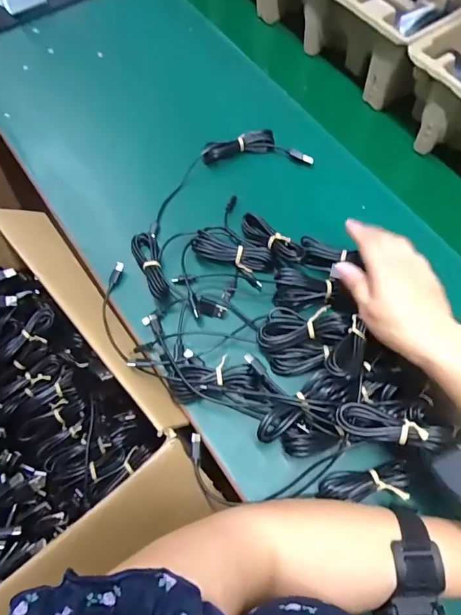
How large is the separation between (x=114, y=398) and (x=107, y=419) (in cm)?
3.3

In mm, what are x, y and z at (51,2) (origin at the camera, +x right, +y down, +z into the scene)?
(-270, -458, 640)

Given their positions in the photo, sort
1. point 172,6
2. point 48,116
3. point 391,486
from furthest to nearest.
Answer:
point 172,6 → point 48,116 → point 391,486

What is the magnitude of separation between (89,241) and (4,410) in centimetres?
23.0

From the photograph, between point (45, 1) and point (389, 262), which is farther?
point (45, 1)

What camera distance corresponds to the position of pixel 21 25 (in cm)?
61.8

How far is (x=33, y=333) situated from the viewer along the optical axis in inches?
20.55

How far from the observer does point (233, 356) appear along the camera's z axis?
43.3 cm

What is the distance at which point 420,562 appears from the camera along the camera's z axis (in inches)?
11.74

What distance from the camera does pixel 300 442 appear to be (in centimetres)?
37.7

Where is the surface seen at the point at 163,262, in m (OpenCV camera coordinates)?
(-0.074, -0.050, 0.461)

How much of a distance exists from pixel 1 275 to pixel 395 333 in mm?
474

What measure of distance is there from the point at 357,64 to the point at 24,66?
462 mm

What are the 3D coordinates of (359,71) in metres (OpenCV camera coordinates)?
(0.183, -0.333, 0.595)

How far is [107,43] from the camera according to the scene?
61.8cm

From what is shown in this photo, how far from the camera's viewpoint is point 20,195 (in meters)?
0.938

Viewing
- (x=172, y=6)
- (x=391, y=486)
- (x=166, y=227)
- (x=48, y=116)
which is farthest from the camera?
(x=172, y=6)

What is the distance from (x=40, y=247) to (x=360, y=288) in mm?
377

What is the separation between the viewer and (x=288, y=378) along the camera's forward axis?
41.8 centimetres

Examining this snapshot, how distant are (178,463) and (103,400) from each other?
0.621 feet

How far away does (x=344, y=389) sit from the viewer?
380 mm

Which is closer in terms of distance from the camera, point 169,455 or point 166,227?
point 169,455

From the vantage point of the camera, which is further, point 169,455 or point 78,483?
point 78,483
